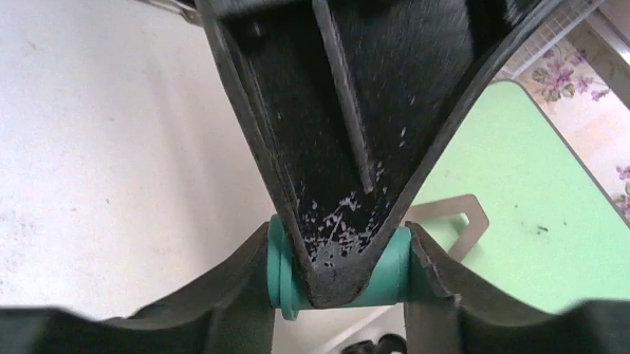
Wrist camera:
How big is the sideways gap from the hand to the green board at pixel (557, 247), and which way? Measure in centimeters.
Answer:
24.5 cm right
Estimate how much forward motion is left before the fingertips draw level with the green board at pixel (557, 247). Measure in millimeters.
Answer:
158 mm
